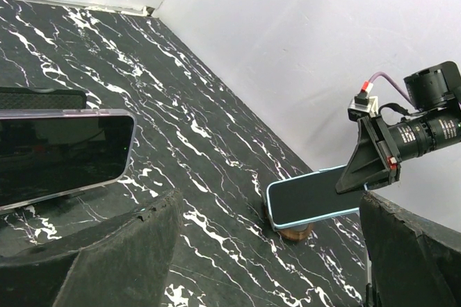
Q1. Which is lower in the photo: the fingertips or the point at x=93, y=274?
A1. The point at x=93, y=274.

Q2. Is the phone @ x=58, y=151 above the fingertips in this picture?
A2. Yes.

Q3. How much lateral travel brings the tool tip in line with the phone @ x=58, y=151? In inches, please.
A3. Left 7 inches.

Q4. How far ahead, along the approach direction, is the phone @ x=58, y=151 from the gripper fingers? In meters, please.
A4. About 0.07 meters.

